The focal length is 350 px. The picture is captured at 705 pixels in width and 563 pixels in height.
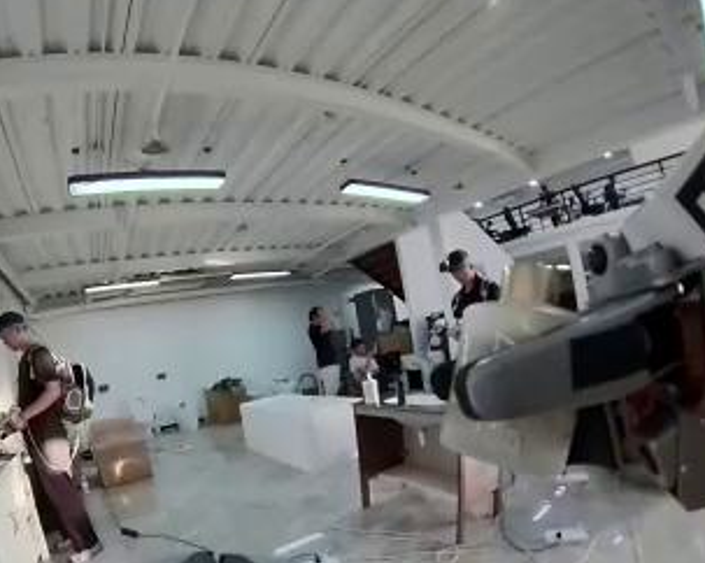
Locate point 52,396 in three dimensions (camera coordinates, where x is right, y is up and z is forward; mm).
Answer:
(-1782, -622, 1515)

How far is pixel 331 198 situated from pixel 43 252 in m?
3.911

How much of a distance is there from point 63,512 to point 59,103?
108.71 inches

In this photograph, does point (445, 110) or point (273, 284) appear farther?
point (273, 284)

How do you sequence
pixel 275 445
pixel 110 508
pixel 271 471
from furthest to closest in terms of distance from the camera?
pixel 275 445
pixel 271 471
pixel 110 508

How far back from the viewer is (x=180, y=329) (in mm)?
5007

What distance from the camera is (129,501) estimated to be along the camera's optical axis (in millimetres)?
2398

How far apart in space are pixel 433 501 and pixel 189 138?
3.405 meters

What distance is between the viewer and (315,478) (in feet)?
9.793

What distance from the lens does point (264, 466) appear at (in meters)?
3.402

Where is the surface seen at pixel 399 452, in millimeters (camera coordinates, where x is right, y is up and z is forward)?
(420, -1270, 2588)

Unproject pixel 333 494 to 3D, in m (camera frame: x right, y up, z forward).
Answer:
(-0.054, -1.707, 2.579)

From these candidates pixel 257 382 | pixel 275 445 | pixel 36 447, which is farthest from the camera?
pixel 257 382

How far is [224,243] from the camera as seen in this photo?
17.259ft

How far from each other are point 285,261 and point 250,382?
209.5 centimetres

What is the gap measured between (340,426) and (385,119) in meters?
2.781

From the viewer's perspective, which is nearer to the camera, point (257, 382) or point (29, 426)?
point (29, 426)

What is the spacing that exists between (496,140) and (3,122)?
441.8 centimetres

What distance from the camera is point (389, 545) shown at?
1.794 metres

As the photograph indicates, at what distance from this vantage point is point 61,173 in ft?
7.719

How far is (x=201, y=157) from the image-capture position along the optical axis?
303.9 centimetres

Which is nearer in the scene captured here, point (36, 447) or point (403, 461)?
point (36, 447)

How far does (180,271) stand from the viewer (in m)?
5.074
